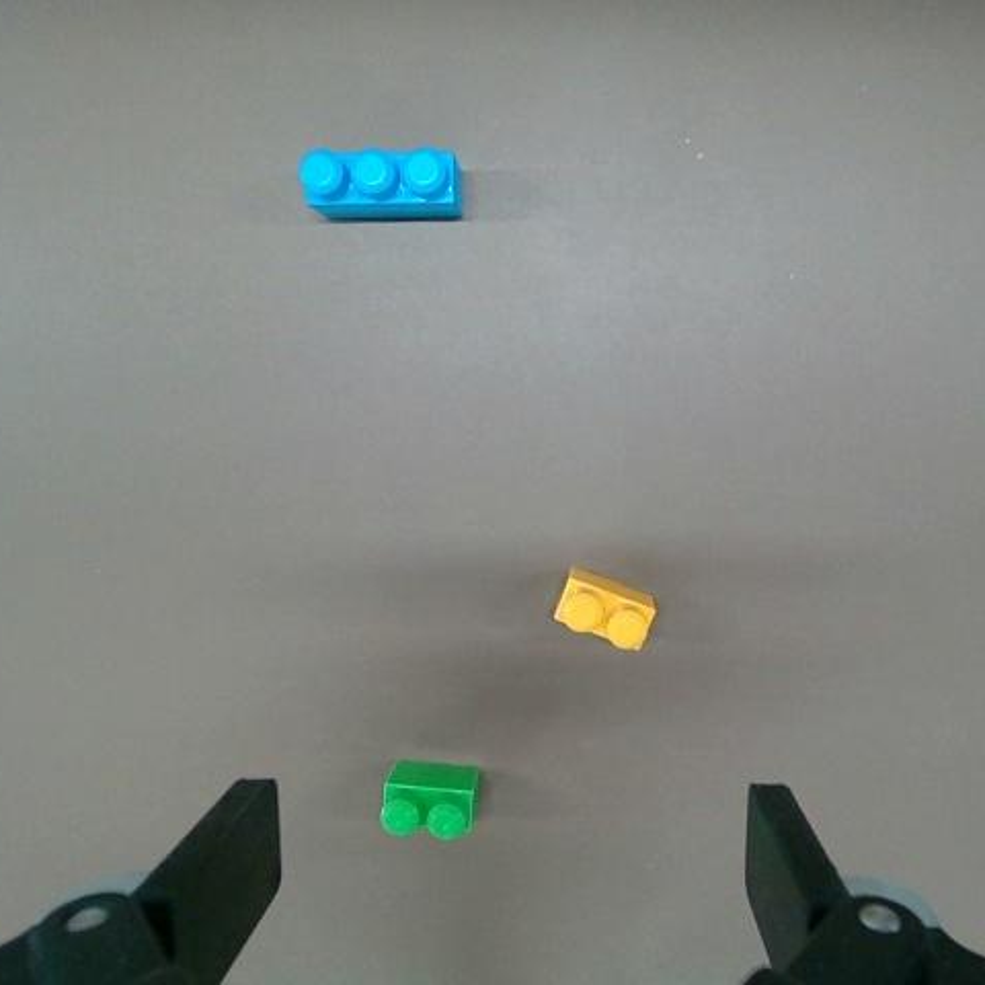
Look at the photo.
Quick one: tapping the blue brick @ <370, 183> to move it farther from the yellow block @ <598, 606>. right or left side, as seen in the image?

right

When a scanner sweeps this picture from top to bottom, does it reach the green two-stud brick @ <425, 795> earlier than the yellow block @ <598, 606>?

no

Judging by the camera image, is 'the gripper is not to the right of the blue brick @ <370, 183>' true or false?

false

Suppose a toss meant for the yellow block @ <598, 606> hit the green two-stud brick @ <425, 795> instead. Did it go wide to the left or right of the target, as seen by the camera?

left

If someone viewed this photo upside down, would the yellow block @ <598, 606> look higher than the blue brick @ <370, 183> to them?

yes

